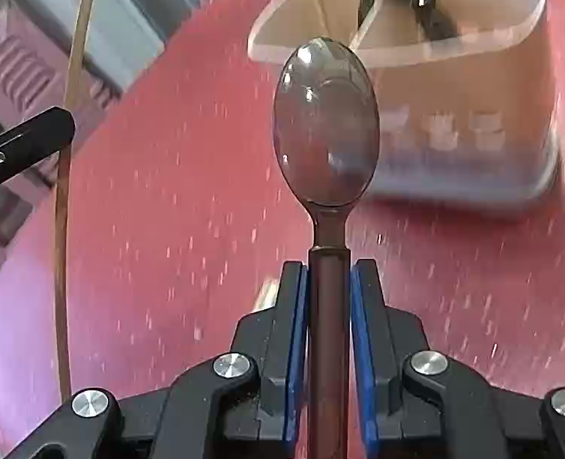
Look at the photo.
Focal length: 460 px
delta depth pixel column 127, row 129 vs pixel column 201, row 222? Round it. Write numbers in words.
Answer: Sixteen centimetres
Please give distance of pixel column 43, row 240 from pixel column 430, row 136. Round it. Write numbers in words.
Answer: Forty-six centimetres
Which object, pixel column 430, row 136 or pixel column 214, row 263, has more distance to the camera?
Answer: Pixel column 214, row 263
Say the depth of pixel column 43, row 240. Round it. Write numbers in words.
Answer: Fifty centimetres
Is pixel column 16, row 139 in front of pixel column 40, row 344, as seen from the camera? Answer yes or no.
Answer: Yes
